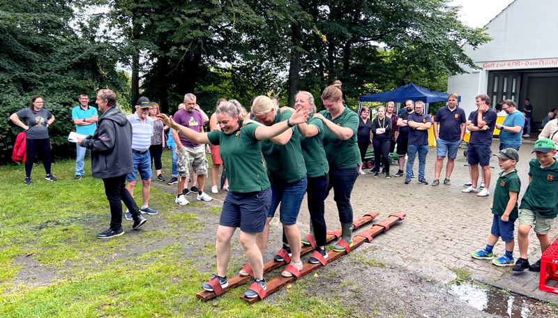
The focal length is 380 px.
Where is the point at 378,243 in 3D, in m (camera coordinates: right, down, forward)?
(1.31, 1.11, 5.04)

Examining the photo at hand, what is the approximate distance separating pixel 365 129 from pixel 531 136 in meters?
18.4

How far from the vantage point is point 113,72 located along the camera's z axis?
13.4 metres

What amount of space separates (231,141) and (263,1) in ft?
36.7

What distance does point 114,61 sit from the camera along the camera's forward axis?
13.3 metres

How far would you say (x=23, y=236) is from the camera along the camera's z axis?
5.20 metres

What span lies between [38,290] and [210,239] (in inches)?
80.8

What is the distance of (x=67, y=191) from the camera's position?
767cm

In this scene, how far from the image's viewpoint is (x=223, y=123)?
3.38 meters

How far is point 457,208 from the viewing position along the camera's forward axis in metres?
6.87

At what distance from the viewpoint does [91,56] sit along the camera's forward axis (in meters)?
12.9

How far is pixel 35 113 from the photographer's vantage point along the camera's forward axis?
8.42 m

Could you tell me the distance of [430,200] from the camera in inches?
297

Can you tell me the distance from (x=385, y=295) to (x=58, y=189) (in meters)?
7.00

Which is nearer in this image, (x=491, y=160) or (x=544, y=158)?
(x=544, y=158)

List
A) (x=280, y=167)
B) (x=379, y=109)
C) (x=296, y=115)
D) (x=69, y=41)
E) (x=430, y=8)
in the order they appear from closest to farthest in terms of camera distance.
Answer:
(x=296, y=115) → (x=280, y=167) → (x=379, y=109) → (x=69, y=41) → (x=430, y=8)

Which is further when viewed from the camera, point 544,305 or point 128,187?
point 128,187

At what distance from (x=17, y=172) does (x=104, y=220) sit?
223 inches

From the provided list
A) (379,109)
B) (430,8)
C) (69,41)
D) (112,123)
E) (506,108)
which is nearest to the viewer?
(112,123)

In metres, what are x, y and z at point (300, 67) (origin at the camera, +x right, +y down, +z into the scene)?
(1.07, -4.44, 18.64)

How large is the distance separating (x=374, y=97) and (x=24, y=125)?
41.1 feet

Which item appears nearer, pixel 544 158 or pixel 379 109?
pixel 544 158

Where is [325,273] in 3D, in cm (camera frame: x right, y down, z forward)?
(50, 124, 413)
